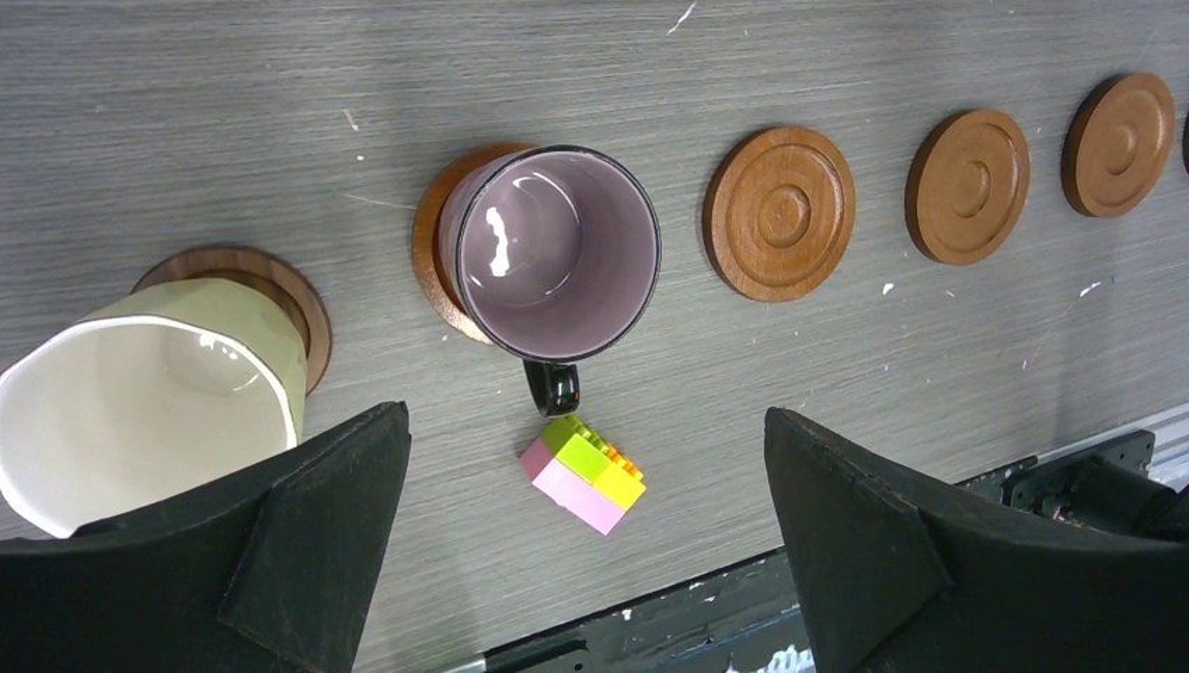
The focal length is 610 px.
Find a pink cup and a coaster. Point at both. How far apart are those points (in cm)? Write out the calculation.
Pink cup: pixel (547, 225), depth ≈ 33.6 cm
Coaster: pixel (778, 213), depth ≈ 38.5 cm
Difference across the image ≈ 14.4 cm
Depth difference = 38.5 − 33.6 = 4.9 cm
Total distance = √(difference across the image² + depth difference²) = √(14.4² + 4.9²) = 15.2 cm
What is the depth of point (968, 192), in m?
0.437
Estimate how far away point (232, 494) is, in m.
0.087
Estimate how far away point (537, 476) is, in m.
0.345
